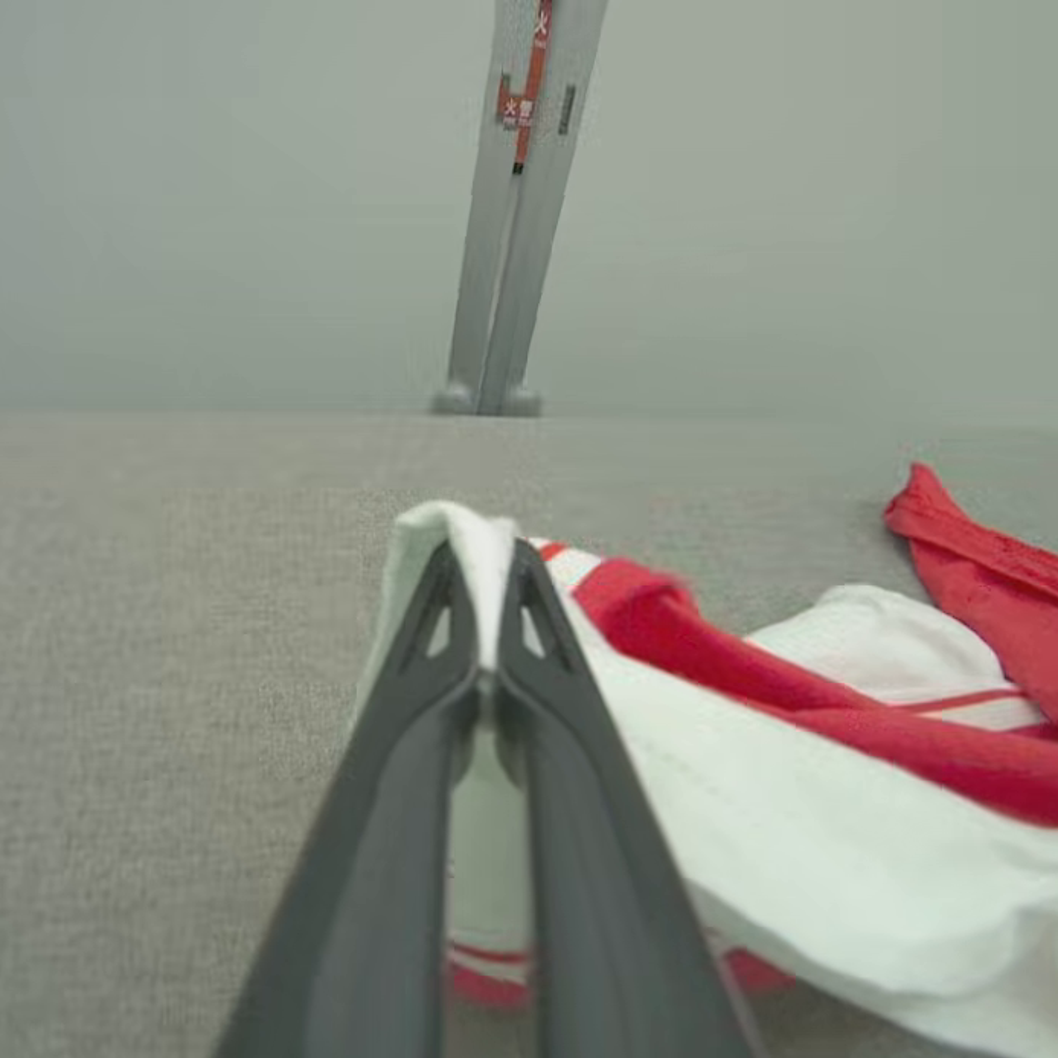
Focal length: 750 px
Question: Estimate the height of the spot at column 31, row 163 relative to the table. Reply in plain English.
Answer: It's 0.045 metres up.

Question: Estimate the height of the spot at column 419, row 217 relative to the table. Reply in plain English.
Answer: It's 0.021 metres up.

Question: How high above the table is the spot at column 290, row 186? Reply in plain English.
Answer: It's 0.038 metres up.

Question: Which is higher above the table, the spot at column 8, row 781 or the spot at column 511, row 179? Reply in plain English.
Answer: The spot at column 511, row 179 is higher.

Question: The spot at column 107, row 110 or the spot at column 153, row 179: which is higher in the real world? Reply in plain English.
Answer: It's the spot at column 107, row 110.

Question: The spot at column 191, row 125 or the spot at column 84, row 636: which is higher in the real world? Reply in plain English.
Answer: The spot at column 191, row 125 is higher.

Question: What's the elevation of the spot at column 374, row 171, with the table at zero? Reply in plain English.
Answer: It's 0.054 metres up.

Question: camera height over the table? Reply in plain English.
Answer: The camera is at 0.192 metres.

